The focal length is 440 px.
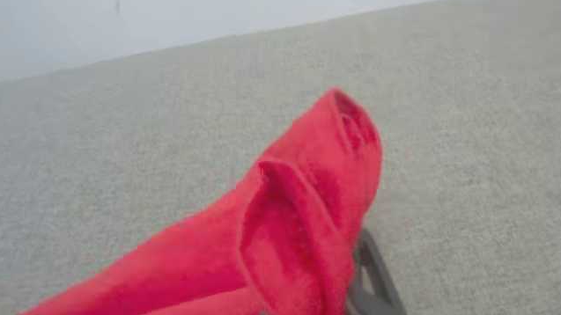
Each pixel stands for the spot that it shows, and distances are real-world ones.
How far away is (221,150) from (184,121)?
4.1 centimetres

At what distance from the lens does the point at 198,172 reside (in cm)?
21.7

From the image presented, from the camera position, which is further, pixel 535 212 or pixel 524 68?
pixel 524 68

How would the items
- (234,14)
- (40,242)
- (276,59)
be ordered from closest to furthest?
(40,242) < (276,59) < (234,14)

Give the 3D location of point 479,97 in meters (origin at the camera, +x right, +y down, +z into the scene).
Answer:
(0.111, -0.035, 0.233)

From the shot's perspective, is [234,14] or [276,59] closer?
[276,59]

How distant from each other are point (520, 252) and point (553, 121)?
3.63 inches

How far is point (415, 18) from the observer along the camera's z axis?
1.106 feet

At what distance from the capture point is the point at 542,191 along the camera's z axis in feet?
0.562

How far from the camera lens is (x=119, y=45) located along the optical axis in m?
0.598

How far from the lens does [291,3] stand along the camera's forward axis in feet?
1.787

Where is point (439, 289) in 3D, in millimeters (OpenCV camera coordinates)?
(57, 47, 146)

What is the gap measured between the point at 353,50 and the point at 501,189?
0.158 metres

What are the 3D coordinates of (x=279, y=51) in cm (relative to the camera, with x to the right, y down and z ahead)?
(0.0, -7.4, 31.3)

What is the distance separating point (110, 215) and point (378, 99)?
0.488ft

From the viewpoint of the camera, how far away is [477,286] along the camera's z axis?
0.144 meters

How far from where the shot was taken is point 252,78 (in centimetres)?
28.6

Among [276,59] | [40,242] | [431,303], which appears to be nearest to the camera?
[431,303]

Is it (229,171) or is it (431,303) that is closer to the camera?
(431,303)

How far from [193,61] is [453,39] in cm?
18.5

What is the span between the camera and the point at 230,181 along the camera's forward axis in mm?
208

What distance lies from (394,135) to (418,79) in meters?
0.060

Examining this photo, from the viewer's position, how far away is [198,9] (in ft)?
1.852
